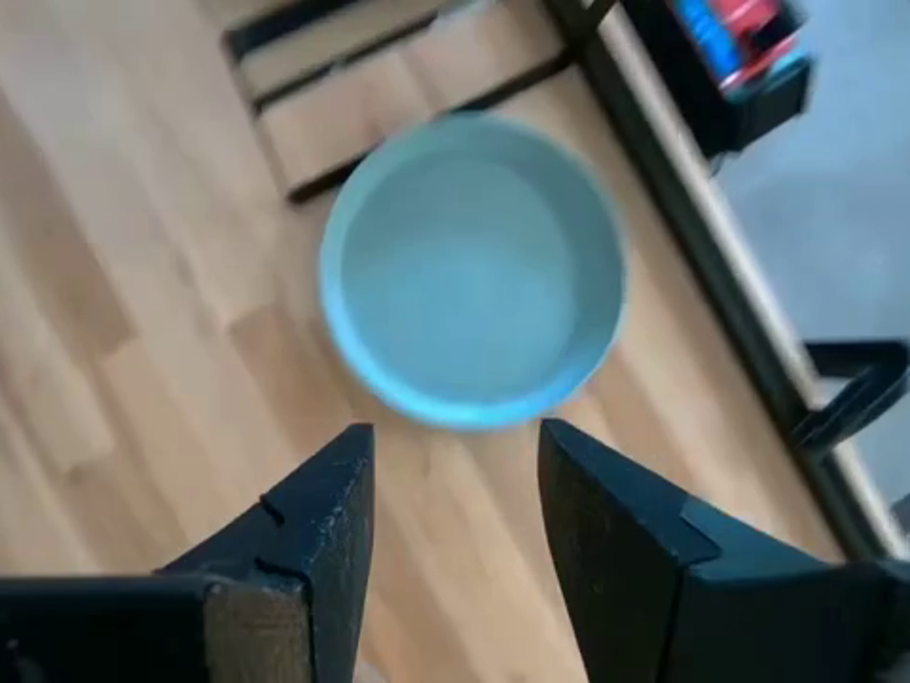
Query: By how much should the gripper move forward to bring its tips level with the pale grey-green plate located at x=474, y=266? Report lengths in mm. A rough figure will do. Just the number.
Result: 284
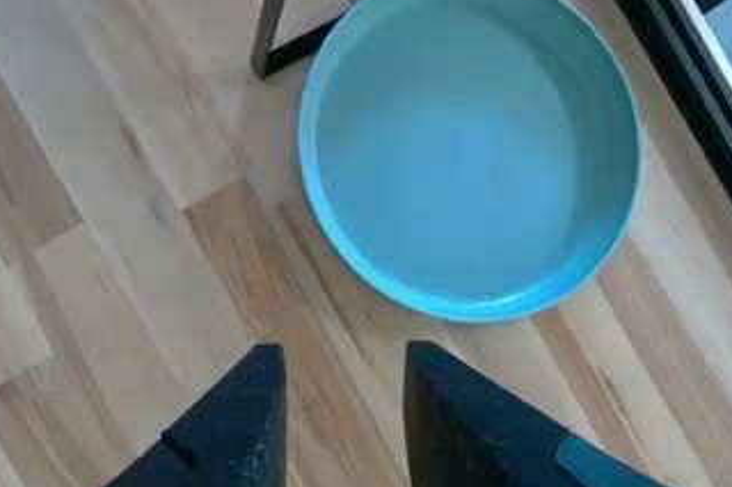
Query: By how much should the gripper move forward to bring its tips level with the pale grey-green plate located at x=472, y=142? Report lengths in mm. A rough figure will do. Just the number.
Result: 301
